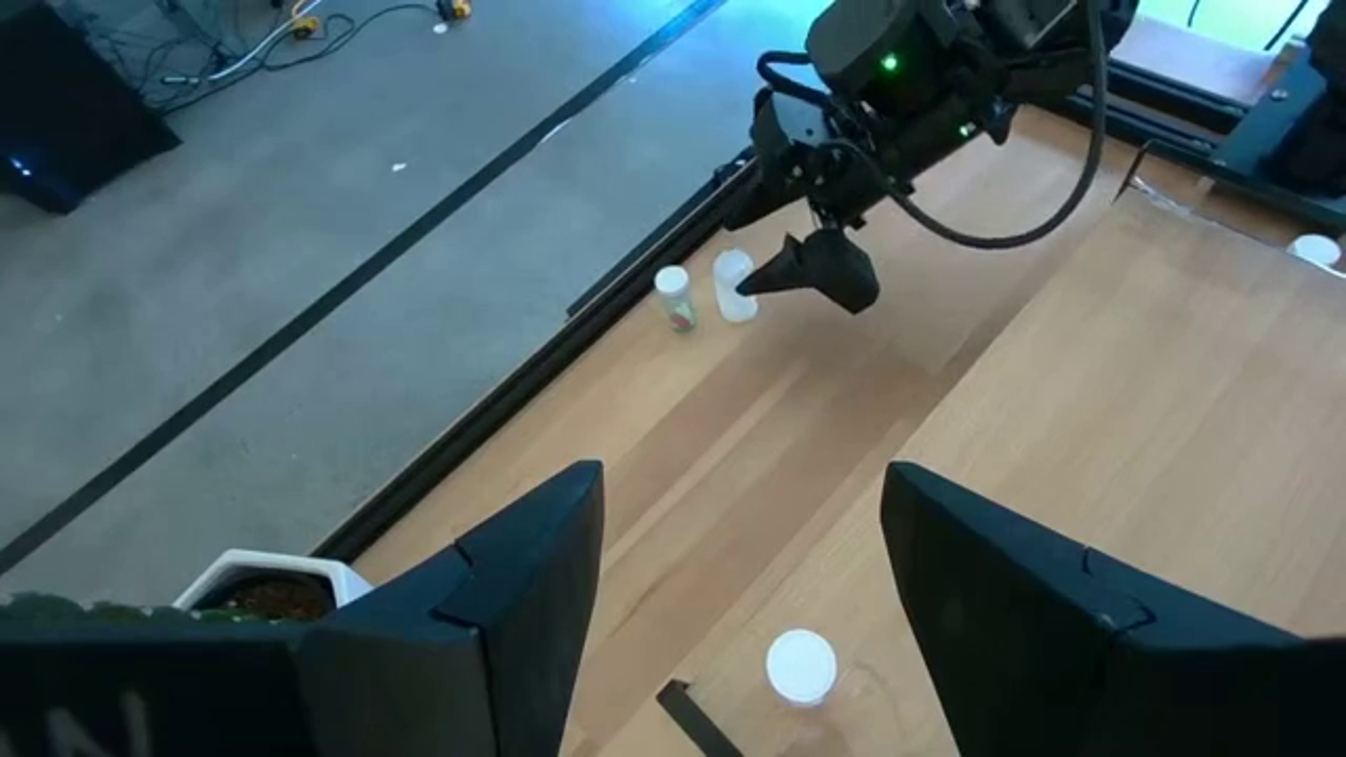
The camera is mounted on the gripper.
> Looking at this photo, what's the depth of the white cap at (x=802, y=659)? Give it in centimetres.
Estimated at 25.8 cm.
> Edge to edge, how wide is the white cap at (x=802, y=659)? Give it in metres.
Something like 0.026 m.
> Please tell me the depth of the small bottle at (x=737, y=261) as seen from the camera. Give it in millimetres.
Close to 546 mm.
